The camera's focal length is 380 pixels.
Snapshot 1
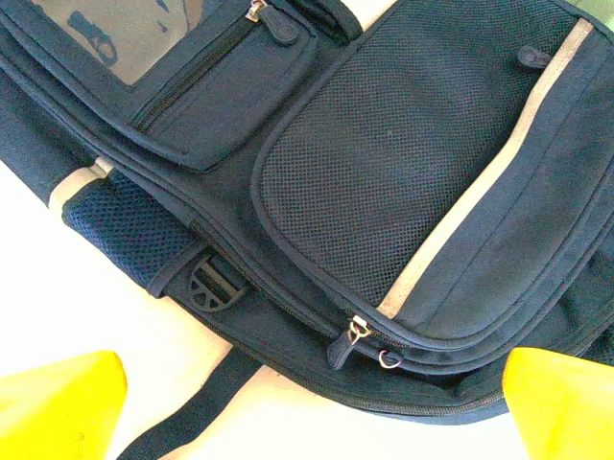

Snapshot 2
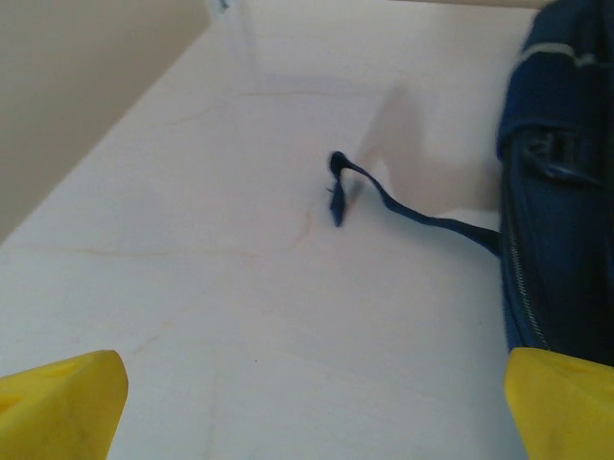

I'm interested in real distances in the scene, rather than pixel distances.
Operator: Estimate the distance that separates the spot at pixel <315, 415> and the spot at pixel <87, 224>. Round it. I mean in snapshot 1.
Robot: 18 centimetres
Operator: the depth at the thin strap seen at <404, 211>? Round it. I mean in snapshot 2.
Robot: 21 centimetres
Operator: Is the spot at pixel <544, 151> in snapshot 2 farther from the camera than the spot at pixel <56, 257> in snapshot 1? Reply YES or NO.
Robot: NO
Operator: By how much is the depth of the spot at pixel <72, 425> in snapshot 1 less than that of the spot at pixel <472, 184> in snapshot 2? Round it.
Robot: 15 centimetres
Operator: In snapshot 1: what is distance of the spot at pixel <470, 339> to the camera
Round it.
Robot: 19 centimetres
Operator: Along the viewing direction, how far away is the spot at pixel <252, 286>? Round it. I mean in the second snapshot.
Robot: 20 centimetres
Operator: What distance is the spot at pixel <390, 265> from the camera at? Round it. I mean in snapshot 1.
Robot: 19 centimetres
